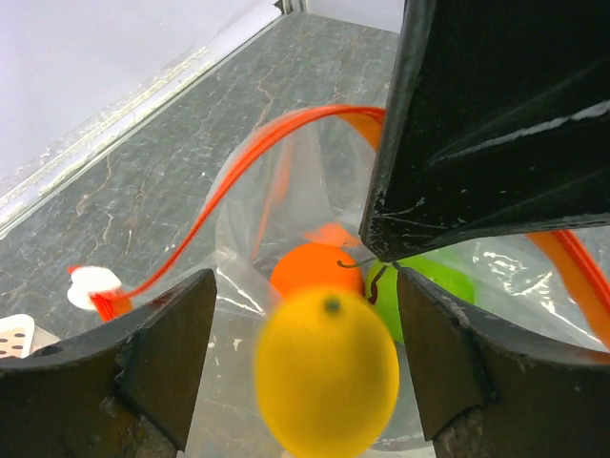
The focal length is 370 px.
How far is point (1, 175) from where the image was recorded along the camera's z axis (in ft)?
1.571

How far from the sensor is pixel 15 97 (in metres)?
0.454

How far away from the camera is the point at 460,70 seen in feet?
0.200

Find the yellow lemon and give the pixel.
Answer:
(327, 372)

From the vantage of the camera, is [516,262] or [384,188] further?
[516,262]

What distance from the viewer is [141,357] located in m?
0.083

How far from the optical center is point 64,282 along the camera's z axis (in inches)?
15.91

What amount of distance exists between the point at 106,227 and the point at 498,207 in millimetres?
460

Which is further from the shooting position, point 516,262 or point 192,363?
point 516,262

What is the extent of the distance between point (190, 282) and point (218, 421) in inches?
8.74

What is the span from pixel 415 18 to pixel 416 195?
3.9 centimetres

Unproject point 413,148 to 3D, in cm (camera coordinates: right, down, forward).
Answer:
(2.1, -1.6, 7.5)

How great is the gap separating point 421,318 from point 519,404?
0.053 m

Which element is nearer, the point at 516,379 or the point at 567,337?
the point at 516,379

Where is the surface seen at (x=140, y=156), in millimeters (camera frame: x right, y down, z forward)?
(-233, -99, 507)

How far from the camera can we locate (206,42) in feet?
2.043

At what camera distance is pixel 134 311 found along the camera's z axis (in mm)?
100

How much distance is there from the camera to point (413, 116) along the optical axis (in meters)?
0.070
